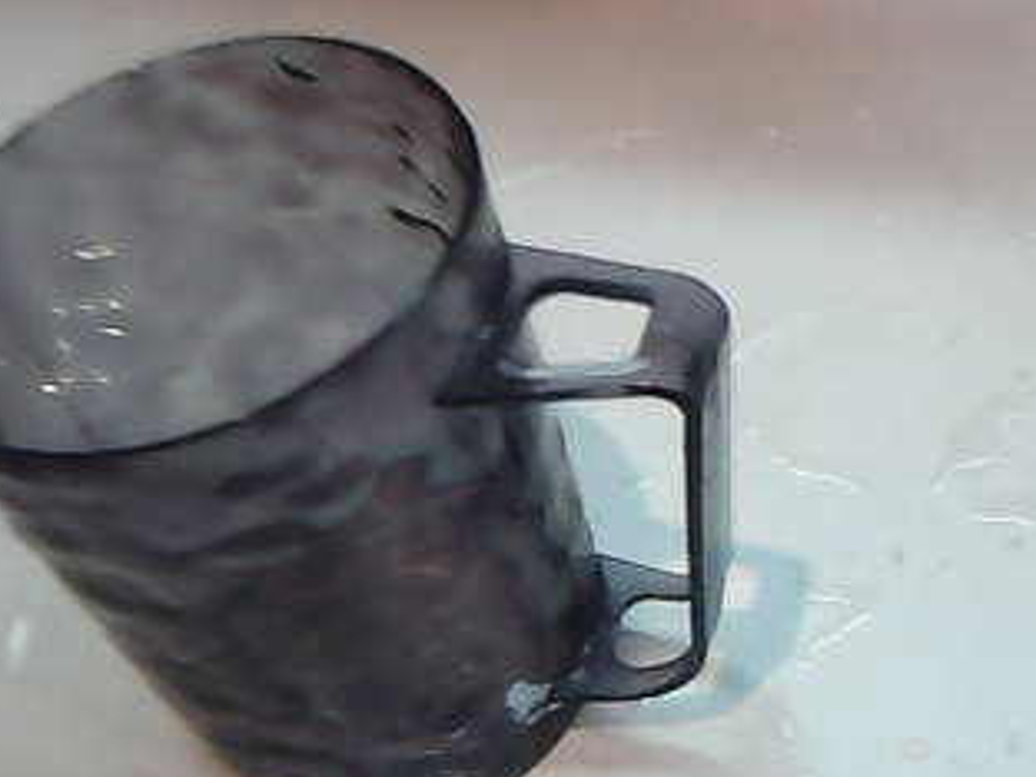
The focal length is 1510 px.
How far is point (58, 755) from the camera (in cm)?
26.5
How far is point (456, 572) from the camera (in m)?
0.199
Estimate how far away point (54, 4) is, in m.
0.427
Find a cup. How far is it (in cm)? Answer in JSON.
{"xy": [244, 493], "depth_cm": 17.3}
